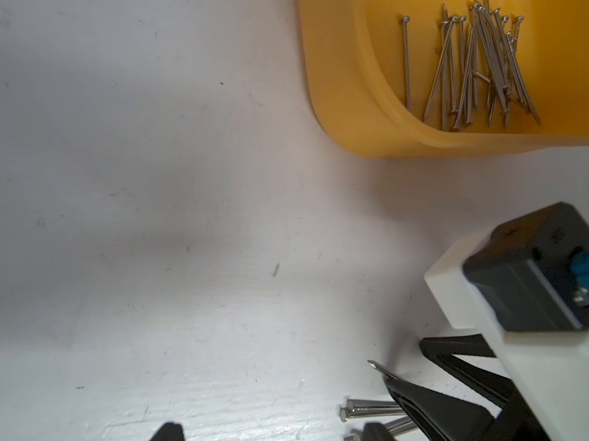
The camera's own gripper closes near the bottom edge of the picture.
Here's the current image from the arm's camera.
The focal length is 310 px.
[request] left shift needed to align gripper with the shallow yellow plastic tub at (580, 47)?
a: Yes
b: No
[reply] b
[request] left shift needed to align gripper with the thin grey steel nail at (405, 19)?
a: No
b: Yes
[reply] a
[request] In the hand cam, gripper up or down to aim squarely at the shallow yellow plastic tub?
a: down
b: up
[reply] b
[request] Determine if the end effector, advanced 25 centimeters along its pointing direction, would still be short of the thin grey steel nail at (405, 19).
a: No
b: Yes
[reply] a
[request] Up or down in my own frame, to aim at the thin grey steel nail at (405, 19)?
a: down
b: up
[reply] b
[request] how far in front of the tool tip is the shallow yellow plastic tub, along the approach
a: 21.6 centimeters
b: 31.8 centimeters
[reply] a
